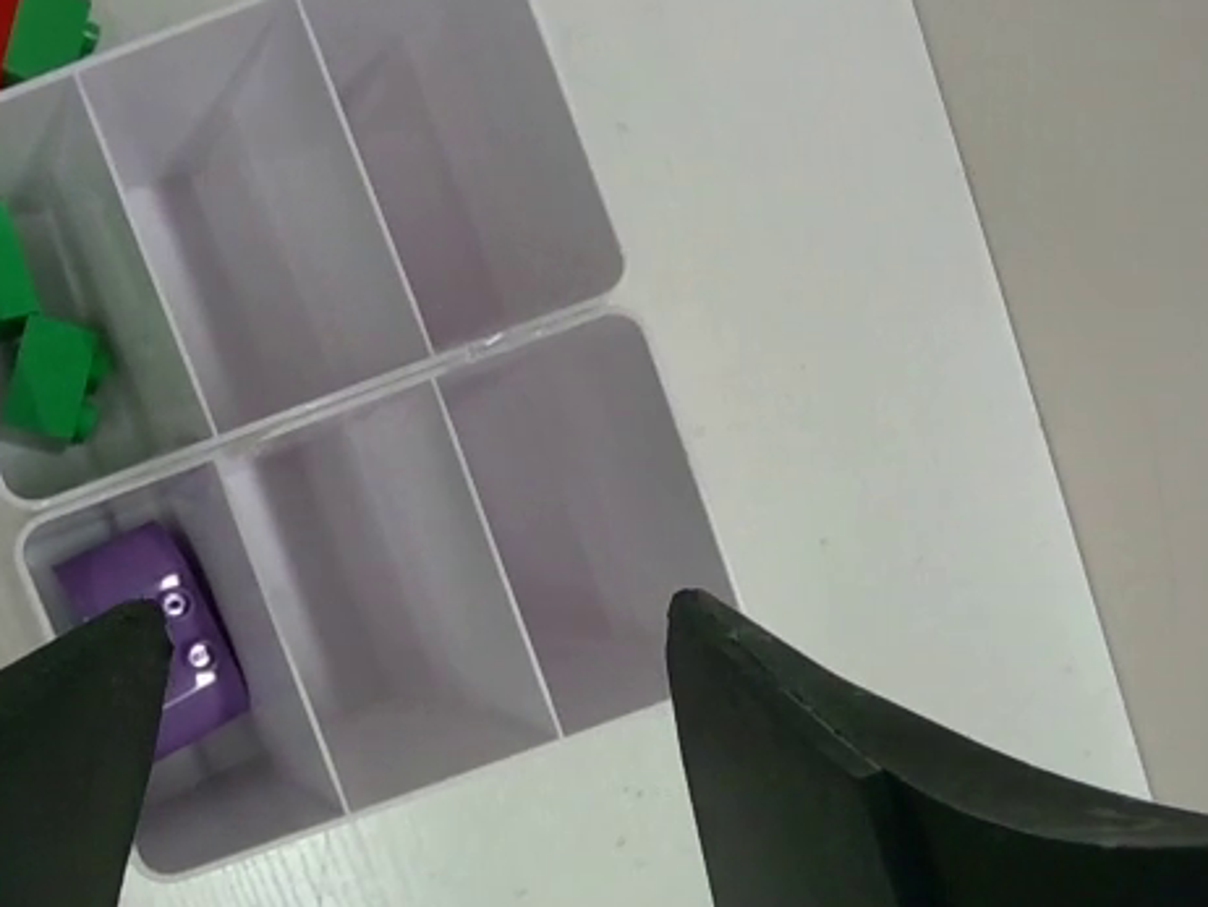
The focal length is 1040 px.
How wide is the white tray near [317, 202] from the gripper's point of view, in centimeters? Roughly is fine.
15 cm
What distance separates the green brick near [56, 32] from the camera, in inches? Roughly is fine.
12 in
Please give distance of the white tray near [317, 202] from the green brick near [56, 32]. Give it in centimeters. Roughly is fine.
10 cm
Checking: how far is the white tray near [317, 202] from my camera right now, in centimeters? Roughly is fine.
27 cm
